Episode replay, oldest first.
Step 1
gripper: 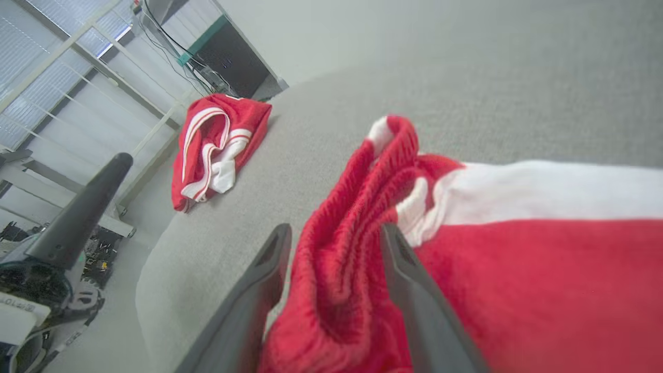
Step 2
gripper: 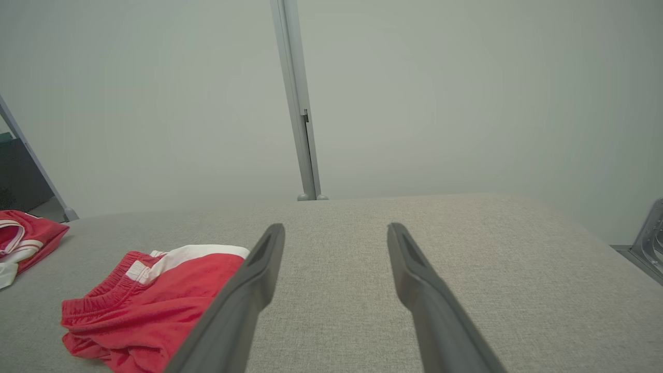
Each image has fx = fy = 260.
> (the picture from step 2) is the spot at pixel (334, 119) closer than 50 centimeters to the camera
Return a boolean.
false
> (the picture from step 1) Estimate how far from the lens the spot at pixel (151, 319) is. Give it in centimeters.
30.8 centimeters
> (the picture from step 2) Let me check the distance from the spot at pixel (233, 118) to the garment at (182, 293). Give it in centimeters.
62.6 centimeters
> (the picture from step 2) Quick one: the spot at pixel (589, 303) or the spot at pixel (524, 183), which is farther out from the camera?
the spot at pixel (524, 183)
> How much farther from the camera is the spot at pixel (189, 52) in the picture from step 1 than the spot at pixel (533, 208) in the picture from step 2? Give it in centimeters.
120.7 centimeters
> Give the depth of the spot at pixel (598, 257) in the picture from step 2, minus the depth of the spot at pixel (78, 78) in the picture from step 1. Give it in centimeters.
-195.3 centimeters
